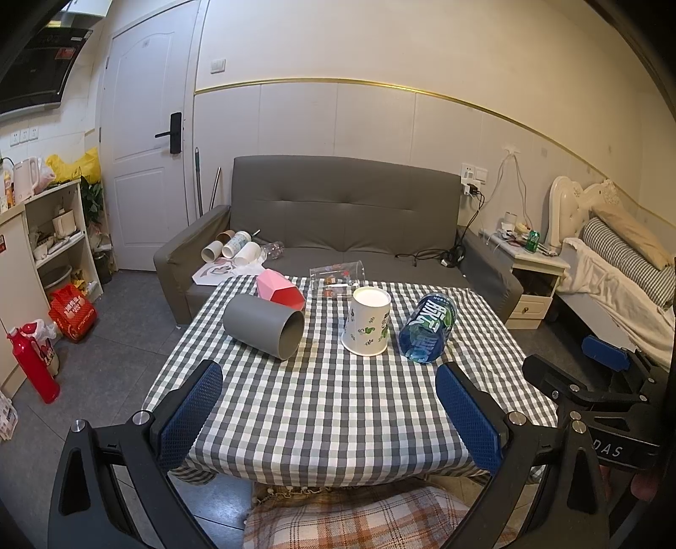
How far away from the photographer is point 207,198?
1319 millimetres

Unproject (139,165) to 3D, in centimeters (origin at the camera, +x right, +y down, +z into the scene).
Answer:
(-121.8, -80.4, 120.7)

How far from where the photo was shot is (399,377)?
33.2cm

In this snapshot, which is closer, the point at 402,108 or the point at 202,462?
the point at 202,462

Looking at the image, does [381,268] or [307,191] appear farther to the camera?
[307,191]

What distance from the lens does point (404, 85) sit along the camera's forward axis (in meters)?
0.978

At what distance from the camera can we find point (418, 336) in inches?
13.31

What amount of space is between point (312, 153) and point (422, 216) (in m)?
0.640

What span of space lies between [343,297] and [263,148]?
108.7cm

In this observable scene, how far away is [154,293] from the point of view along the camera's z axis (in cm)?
136.8

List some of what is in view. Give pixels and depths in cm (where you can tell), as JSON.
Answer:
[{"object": "clear plastic container", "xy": [336, 279]}, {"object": "grey cup", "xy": [263, 319], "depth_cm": 32.5}, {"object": "nightstand", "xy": [528, 270]}, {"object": "grey sofa", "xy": [347, 220], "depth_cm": 122.0}, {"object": "checked tablecloth", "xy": [338, 404], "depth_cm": 29.0}, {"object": "plaid cushion", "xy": [355, 520]}]

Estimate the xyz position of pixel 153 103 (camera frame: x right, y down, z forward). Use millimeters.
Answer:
(-1073, -1140, 1004)

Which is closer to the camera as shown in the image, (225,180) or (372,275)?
(372,275)

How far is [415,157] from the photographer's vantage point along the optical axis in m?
1.172

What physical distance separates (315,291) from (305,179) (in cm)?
88.5

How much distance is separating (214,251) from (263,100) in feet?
2.718

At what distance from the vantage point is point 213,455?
0.213 metres

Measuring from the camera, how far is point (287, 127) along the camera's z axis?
113.1cm
